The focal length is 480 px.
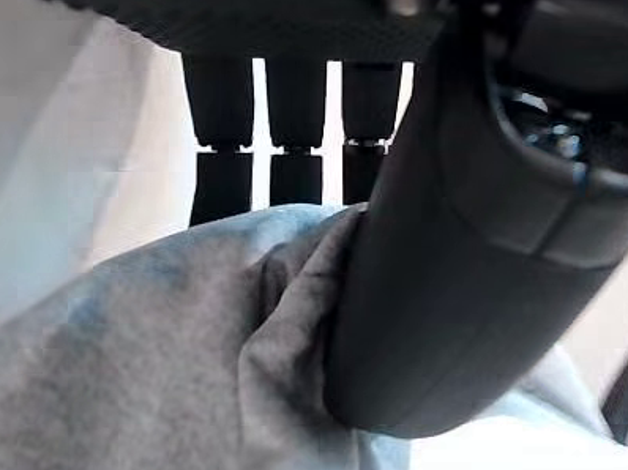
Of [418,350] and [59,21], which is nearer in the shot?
[418,350]

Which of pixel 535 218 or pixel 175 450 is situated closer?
pixel 535 218

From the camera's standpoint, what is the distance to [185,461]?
0.287ft

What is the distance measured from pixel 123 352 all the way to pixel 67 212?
0.121 meters

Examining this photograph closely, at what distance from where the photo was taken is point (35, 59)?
0.160 m

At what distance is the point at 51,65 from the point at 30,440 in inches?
5.06

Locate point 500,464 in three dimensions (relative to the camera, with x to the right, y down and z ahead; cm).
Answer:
(4.5, 5.5, 11.4)

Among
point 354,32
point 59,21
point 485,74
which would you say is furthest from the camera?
point 59,21

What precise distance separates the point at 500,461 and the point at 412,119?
0.093 metres

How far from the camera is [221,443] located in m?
0.087

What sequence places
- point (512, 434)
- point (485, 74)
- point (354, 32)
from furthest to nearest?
point (512, 434)
point (354, 32)
point (485, 74)

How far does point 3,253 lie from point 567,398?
0.184 m

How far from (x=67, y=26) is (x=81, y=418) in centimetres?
13.8

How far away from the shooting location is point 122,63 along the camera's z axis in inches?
7.56

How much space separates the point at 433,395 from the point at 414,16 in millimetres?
56

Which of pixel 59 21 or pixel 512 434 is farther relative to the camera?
pixel 59 21

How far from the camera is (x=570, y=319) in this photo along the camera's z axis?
0.066 m

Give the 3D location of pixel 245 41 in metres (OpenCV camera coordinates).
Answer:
(-0.011, -0.031, 0.077)

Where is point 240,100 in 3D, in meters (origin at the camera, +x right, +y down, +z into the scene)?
(-0.019, -0.035, 0.123)

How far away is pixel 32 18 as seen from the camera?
0.505ft

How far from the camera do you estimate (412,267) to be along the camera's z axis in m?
0.064

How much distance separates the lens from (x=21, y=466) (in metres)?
0.089

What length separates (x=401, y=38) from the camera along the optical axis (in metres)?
0.069
